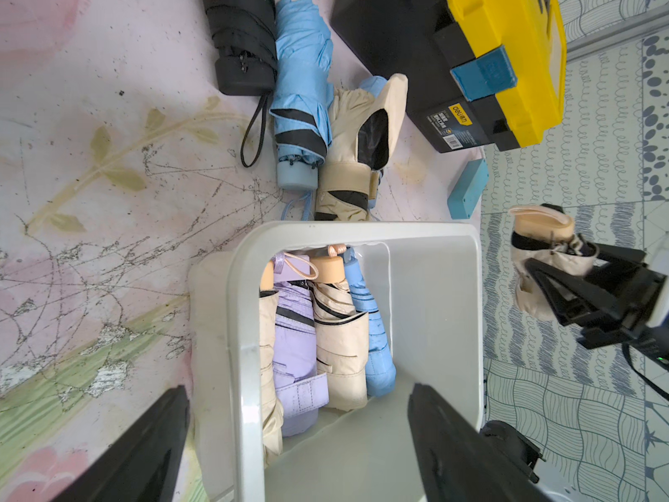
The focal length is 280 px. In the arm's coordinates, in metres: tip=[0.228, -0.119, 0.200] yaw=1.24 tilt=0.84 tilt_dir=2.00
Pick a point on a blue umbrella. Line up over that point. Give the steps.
Blue umbrella: pixel (303, 93)
Going straight down, the gripper lands at: (241, 369)
Offset right in the picture ≈ 0.108 m
Offset up in the picture ≈ 0.201 m
Picture right, in the arm's axes = (cos(yaw), sin(yaw)) = (cos(1.24), sin(1.24)) = (0.325, 0.946)
Picture up, in the arm's axes = (-sin(yaw), cos(yaw)) = (-0.946, 0.325)
Move = offset right × picture right + offset up × picture up = 0.108 × (0.325, 0.946) + 0.201 × (-0.946, 0.325) = (-0.155, 0.167) m
Target = tip + move = (0.228, -0.119) + (-0.155, 0.167) = (0.073, 0.048) m
Distance to move = √((-0.155)² + 0.167²) = 0.228 m
Lined up to begin with (within 0.02 m)? 0.228 ≥ 0.02, so no
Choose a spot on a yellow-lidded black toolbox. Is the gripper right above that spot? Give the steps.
Yellow-lidded black toolbox: pixel (478, 55)
Going straight down, the gripper lands at: (241, 369)
Offset right in the picture ≈ 0.300 m
Offset up in the picture ≈ 0.273 m
Picture right, in the arm's axes = (cos(yaw), sin(yaw)) = (cos(1.24), sin(1.24)) = (0.325, 0.946)
Picture up, in the arm's axes = (-sin(yaw), cos(yaw)) = (-0.946, 0.325)
Move = offset right × picture right + offset up × picture up = 0.300 × (0.325, 0.946) + 0.273 × (-0.946, 0.325) = (-0.161, 0.373) m
Target = tip + move = (0.228, -0.119) + (-0.161, 0.373) = (0.067, 0.254) m
Distance to move = √((-0.161)² + 0.373²) = 0.406 m
Lined up (within 0.02 m)? 0.406 ≥ 0.02, so no
